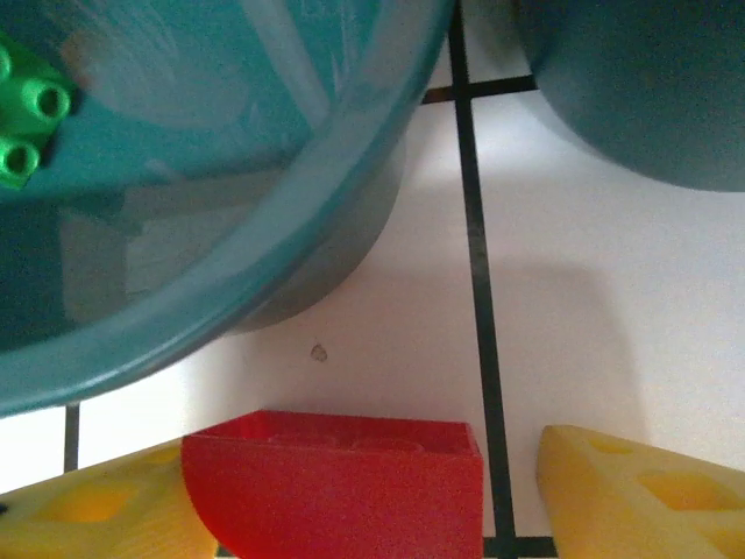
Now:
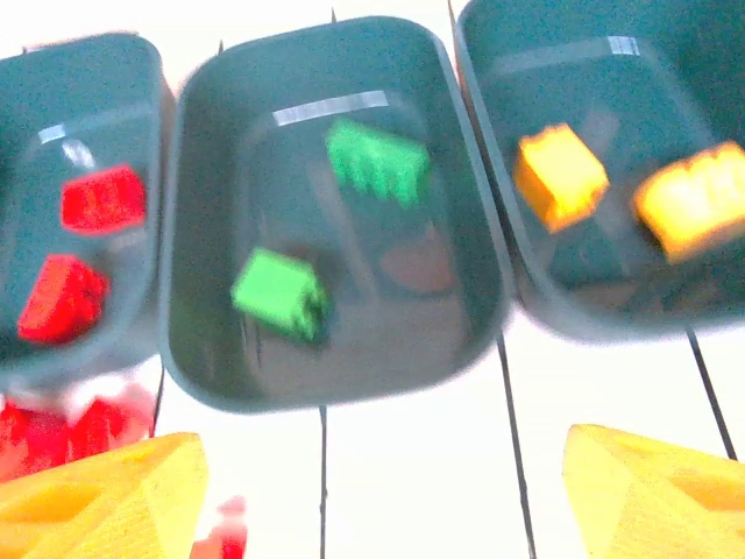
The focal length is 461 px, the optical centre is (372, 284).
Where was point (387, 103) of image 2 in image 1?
out of view
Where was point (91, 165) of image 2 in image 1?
out of view
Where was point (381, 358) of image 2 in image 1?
[187, 226]
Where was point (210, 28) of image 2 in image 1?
out of view
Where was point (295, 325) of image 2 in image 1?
out of view
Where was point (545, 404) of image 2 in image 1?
[571, 325]
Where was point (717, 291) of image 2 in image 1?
out of view
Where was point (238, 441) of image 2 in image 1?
out of view
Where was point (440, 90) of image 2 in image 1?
out of view
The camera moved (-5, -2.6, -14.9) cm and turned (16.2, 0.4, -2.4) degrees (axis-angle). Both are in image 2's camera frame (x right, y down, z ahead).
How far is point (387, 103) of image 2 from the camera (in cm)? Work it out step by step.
Match in image 1: out of view, so can't triangulate
Depth ≈ 32.9 cm
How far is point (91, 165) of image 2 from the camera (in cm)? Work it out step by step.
Match in image 1: out of view, so can't triangulate
Depth ≈ 34.8 cm
